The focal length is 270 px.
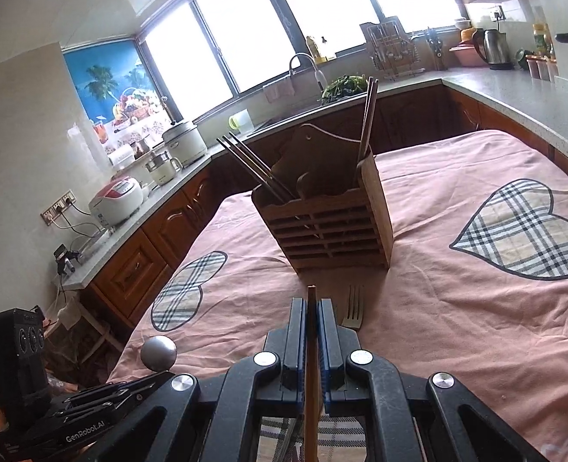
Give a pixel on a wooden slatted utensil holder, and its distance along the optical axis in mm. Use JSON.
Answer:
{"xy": [331, 223], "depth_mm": 311}

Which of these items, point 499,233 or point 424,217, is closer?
point 499,233

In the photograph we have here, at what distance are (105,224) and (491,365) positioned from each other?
5.227 feet

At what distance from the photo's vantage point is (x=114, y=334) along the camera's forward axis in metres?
1.01

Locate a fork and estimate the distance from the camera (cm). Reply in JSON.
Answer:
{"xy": [353, 305], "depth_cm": 29.0}

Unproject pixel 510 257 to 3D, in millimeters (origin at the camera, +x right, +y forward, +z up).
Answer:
(253, 220, -29)

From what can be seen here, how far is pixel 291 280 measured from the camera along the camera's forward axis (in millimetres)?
381

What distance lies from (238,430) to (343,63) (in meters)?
1.92

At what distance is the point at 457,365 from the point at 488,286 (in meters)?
0.10

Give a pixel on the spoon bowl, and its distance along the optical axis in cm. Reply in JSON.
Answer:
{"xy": [158, 352], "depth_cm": 19.8}

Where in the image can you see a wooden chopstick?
(311, 373)

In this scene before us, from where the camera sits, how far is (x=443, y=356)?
0.613 ft

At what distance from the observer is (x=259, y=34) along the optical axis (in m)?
1.72

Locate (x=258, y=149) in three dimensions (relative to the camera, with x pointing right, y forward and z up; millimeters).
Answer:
(-151, 1509, 471)

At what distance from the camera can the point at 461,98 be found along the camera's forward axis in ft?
2.62

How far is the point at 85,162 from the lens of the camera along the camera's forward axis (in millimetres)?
1333

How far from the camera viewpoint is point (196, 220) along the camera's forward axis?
4.764 feet

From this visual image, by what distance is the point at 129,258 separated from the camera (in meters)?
1.04

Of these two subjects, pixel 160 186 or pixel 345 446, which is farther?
pixel 160 186

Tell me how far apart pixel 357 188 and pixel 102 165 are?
1.80 metres
